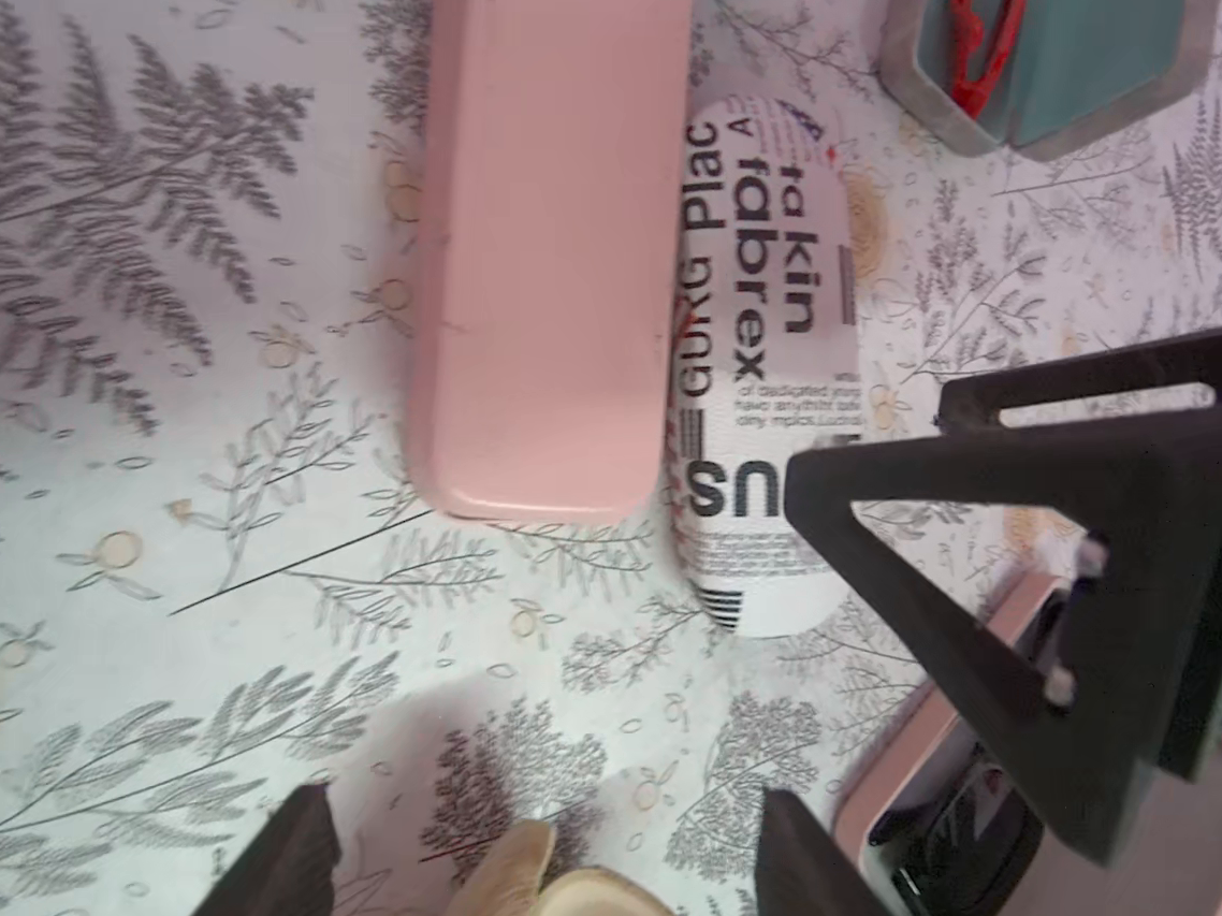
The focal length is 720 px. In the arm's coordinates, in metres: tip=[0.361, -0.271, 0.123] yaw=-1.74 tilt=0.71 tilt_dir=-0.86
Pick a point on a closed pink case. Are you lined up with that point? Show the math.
Closed pink case: pixel (550, 205)
Going straight down, the gripper lands at: (367, 625)
Error right in the picture ~ 0.037 m
Error up in the picture ~ 0.103 m
Picture right, in the arm's axes = (cos(yaw), sin(yaw)) = (cos(-1.74), sin(-1.74)) = (-0.168, -0.986)
Picture up, in the arm's axes = (-sin(yaw), cos(yaw)) = (0.986, -0.168)
Move = error right * picture right + error up * picture up = 0.037 * (-0.168, -0.986) + 0.103 * (0.986, -0.168) = (0.095, -0.054) m
Target = tip + move = (0.361, -0.271) + (0.095, -0.054) = (0.456, -0.325) m
Length of the move = sqrt(0.095**2 + (-0.054)**2) = 0.109 m
Lined up (within 0.02 m)? 0.109 >= 0.02, so no
